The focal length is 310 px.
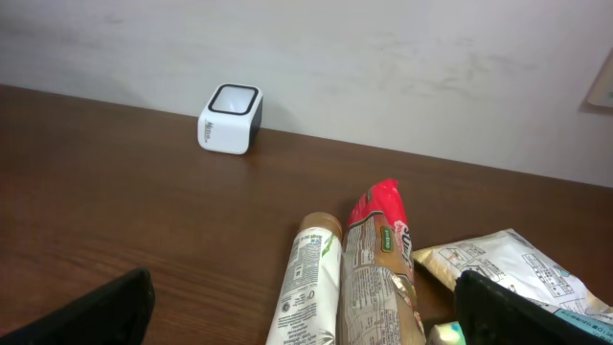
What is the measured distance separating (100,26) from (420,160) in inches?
27.26

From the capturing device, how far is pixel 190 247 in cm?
34.0

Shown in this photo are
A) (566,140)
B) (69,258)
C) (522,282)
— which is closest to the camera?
(522,282)

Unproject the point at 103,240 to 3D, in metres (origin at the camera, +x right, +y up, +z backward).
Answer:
(-0.218, -0.075, -0.336)

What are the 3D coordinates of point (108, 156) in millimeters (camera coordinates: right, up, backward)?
(-312, 23, -494)

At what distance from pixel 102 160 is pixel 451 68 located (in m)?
0.59

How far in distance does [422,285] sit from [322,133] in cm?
37.5

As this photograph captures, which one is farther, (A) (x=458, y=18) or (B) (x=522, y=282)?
(A) (x=458, y=18)

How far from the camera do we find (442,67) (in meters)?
0.53

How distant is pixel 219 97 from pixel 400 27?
1.090 feet

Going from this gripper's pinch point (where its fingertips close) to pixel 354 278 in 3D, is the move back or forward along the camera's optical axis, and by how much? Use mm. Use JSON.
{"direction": "forward", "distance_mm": 165}

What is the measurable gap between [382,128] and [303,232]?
35.5cm

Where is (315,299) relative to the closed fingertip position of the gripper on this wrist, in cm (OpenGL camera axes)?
(0.9, -6.5, -14.6)

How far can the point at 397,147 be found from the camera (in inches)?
24.08

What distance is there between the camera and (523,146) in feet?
1.83

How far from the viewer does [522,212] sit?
461 mm

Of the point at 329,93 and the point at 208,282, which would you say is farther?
the point at 329,93

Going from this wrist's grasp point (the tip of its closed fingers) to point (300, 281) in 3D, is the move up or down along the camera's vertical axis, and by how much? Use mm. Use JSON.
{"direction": "down", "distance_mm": 57}

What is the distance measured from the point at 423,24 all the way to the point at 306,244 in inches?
16.57

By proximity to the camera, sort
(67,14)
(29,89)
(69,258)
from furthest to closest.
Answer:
(29,89), (67,14), (69,258)

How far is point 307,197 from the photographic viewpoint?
17.51 inches

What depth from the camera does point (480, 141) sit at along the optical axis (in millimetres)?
571

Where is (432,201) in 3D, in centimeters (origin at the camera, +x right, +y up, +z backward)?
(19.3, -4.6, -46.4)

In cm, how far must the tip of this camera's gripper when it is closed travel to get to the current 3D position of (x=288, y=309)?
16.1

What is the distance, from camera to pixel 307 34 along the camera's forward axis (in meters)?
0.55

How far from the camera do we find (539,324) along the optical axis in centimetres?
6.3

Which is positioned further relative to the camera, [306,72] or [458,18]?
[306,72]
